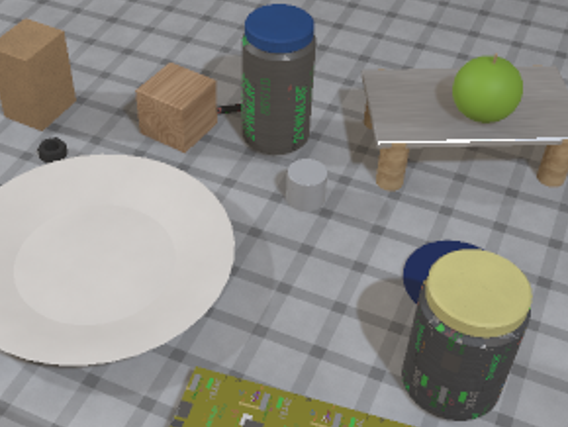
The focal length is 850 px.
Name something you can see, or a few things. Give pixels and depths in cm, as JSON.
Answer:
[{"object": "block", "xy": [177, 106], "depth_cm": 84.7}, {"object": "box", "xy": [32, 73], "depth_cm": 85.4}]

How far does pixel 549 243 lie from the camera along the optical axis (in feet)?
2.665

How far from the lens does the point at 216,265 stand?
0.754 meters

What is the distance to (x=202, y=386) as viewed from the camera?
0.665 m

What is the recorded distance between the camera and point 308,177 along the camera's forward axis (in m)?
0.814

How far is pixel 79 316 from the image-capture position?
725mm

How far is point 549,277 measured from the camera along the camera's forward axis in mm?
783
